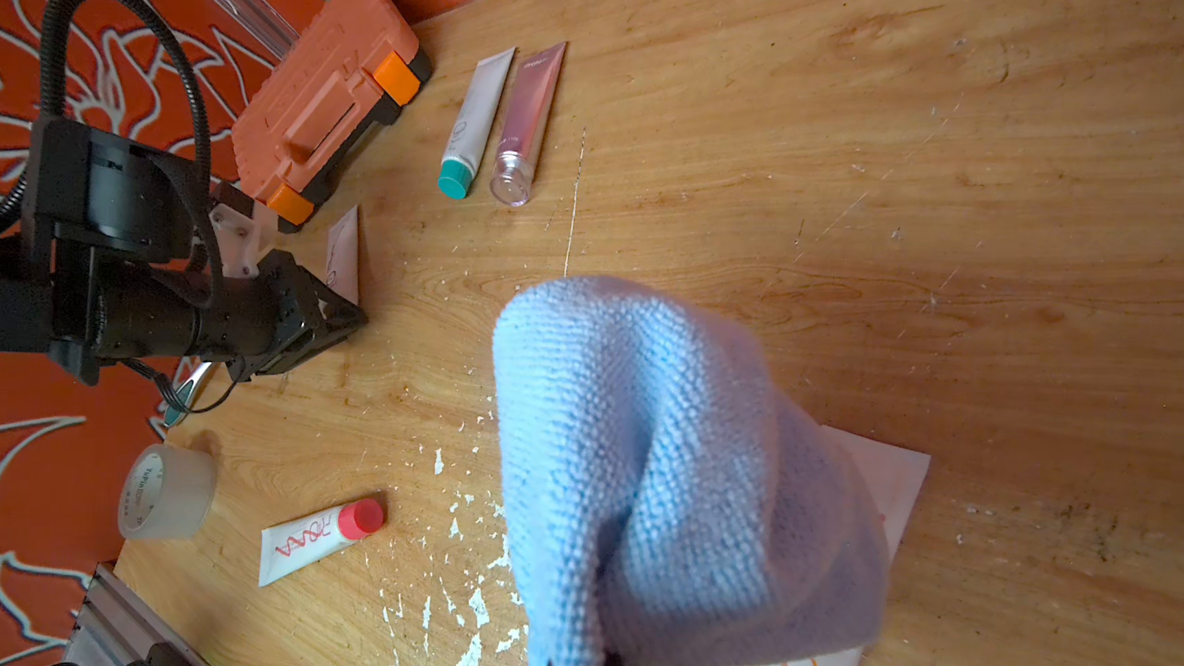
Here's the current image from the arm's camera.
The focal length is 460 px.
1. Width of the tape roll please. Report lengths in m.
0.099 m
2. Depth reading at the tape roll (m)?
0.480 m
